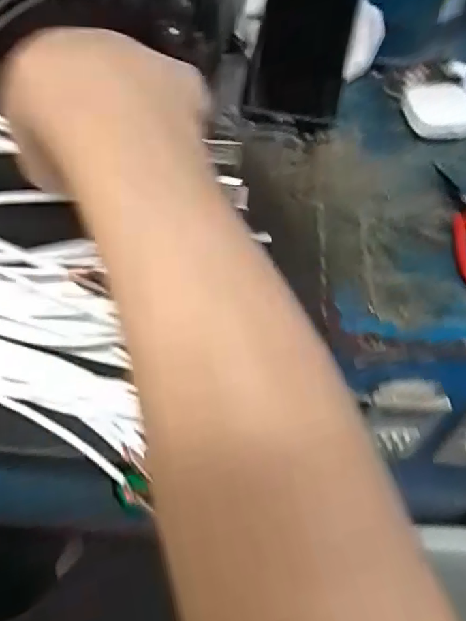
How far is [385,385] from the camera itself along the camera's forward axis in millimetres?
324

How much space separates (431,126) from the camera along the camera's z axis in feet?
1.239

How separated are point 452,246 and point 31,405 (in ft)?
0.860

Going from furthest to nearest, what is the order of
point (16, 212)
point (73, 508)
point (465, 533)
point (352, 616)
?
1. point (465, 533)
2. point (73, 508)
3. point (16, 212)
4. point (352, 616)

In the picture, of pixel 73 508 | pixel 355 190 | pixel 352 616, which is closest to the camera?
pixel 352 616

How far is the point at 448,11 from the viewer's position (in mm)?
494

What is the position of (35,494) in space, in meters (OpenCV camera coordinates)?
(-0.116, 0.108, 0.309)

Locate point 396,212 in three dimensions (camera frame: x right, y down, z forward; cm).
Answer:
(11.1, -6.6, 35.3)

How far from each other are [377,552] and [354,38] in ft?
1.347

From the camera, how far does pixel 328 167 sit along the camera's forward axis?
36.9cm

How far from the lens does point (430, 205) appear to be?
0.358 m

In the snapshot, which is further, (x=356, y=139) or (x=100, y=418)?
(x=356, y=139)

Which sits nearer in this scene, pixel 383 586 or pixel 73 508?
pixel 383 586

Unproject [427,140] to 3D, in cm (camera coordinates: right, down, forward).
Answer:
(14.6, -12.8, 39.1)

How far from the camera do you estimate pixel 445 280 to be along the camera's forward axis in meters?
0.316

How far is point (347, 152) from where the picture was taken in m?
0.380

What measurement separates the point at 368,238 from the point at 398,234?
20 millimetres

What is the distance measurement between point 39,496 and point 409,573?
24.8 centimetres

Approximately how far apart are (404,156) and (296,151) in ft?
0.263

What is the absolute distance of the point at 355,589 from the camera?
4.59 inches

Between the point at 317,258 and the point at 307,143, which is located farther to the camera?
the point at 307,143

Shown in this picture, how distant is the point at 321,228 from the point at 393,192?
67 mm

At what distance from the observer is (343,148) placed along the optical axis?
382 millimetres
